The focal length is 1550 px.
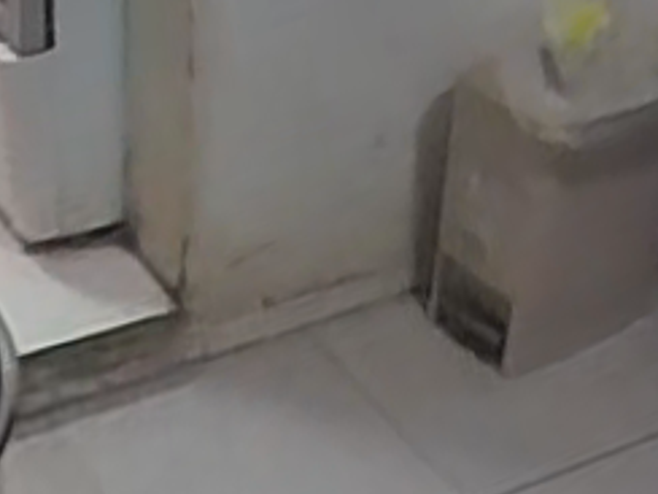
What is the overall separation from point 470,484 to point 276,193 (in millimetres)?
433

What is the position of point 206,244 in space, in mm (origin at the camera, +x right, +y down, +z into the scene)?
(-156, -3, 1966)

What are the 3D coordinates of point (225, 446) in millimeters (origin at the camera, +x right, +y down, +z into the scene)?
(-133, 254, 1981)

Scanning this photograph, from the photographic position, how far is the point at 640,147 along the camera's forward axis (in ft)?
6.589

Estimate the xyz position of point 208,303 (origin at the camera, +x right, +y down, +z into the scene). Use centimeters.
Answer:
(-15.7, 7.4, 201.8)

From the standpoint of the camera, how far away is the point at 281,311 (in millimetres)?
2061

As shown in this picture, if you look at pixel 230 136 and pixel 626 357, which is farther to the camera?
pixel 626 357

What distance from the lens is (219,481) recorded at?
1959 millimetres

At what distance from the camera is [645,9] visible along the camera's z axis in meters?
1.918

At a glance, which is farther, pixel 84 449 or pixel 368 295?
pixel 368 295

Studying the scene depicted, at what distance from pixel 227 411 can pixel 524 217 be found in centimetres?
45.1

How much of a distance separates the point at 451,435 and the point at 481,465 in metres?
0.109

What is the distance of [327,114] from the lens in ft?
6.411

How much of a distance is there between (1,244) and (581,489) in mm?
803

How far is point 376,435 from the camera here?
80.31 inches

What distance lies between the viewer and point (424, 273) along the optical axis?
7.055ft

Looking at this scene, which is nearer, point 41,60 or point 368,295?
point 41,60

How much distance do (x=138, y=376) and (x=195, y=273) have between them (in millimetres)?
150

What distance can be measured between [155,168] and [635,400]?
26.75 inches

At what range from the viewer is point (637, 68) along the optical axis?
6.258 ft

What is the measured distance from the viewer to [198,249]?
1.966 metres
